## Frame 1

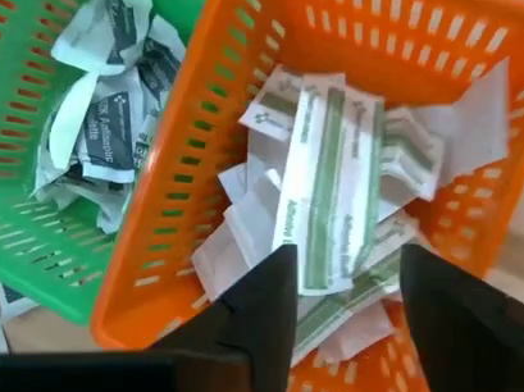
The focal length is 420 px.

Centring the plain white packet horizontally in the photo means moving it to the left.
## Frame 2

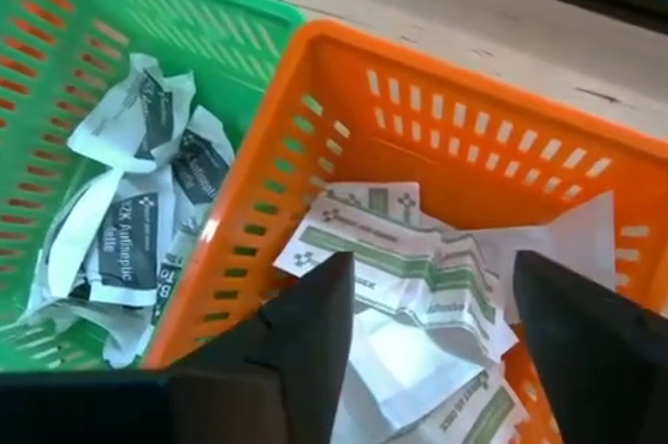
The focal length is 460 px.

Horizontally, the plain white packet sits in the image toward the left.
